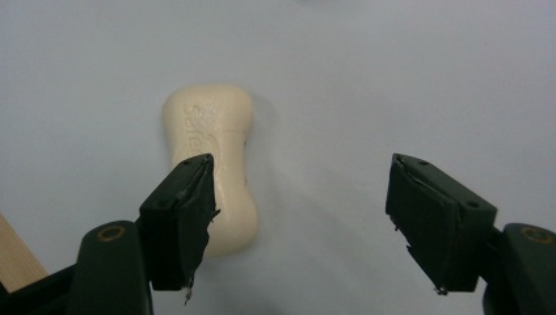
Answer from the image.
**Question:** Distance from the soap at (230, 187) to the surface at (426, 293)? Tell me briefly.
**Answer:** About 11.9 cm apart.

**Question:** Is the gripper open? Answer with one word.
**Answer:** Yes

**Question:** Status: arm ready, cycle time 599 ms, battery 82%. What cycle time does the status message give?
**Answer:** The cycle time given is 599 ms.

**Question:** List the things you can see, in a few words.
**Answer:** Cream soap-like bar, black gripper jaws, pale surface

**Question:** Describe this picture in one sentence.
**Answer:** A cream-coloured bar that looks like soap, narrower in the middle, lies on a plain pale surface near the two black jaws of a gripper.

**Question:** Determine whether the soap at (230, 187) is located at a distance greater than 6 cm from the camera.
**Answer:** yep

